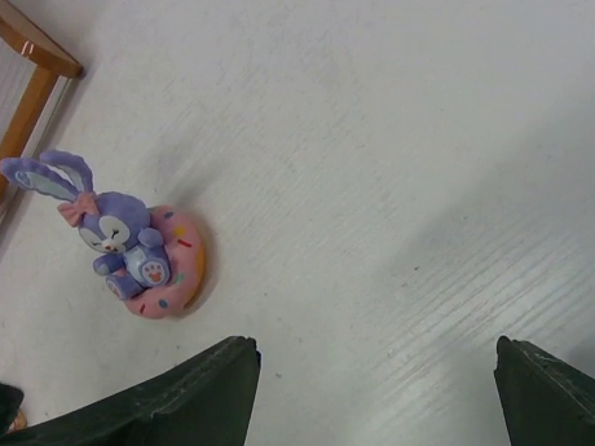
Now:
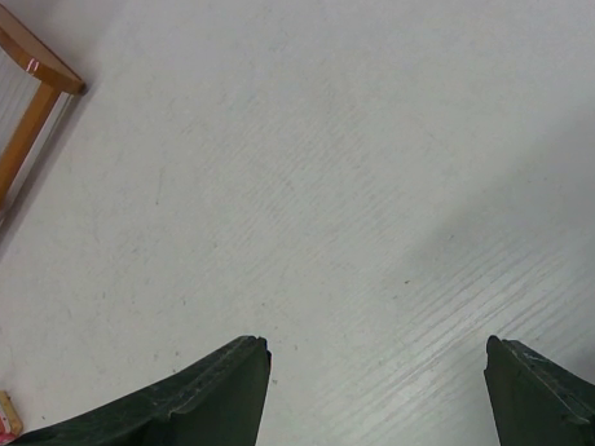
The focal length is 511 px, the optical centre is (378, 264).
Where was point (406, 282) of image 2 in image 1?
[416, 268]
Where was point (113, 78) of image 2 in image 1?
[110, 61]
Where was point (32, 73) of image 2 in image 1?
[28, 56]
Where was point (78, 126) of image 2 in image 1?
[76, 112]
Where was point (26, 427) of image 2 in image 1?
[27, 424]
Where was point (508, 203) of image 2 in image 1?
[526, 181]
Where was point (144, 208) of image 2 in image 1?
[143, 196]
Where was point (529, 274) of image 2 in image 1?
[550, 258]
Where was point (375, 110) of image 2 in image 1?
[381, 84]
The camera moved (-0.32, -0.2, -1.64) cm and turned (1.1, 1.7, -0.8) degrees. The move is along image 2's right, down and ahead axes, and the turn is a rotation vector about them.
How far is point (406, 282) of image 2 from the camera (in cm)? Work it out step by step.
In image 1: (416, 268)
Lens distortion: small
Corrected for the turn = (416, 268) rotated by (-1.1, -1.7, 0.8) degrees = (401, 278)
Parallax in x = 401 - 406 = -5 px, too small to triangulate
Depth by eye ≈ 23.3 cm
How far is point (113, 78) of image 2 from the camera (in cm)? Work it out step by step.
In image 1: (110, 61)
Lens distortion: small
Corrected for the turn = (110, 61) rotated by (-1.1, -1.7, 0.8) degrees = (95, 65)
Parallax in x = 95 - 113 = -18 px
Pixels from centre = 95 - 378 = -283 px
Depth = (focal length × move right - pixels from centre × move ahead) / parallax = (511 × (-0.32) - (-283) × (-1.64)) / (-18) = (-163.52 - 464.12) / (-18) = -627.64 / (-18) = 34.9 cm
